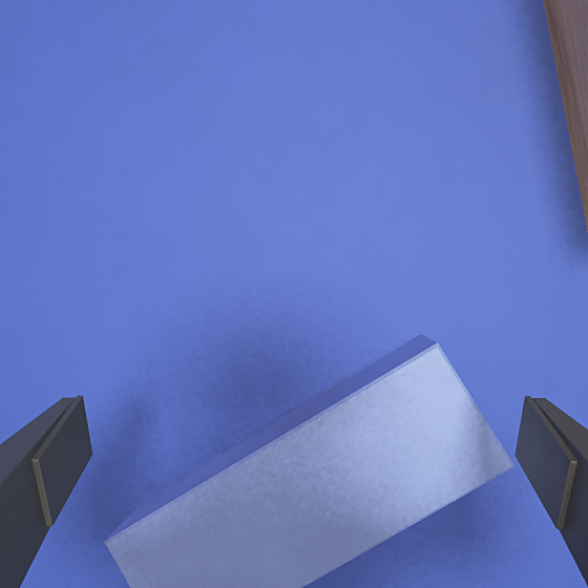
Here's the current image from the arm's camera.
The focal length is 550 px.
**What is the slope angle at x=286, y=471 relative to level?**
0°

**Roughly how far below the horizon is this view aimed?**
85°

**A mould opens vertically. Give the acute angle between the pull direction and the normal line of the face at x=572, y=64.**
90°

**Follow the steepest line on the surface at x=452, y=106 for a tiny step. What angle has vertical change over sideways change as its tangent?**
0°

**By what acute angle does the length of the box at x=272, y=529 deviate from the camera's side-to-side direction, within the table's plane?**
32°

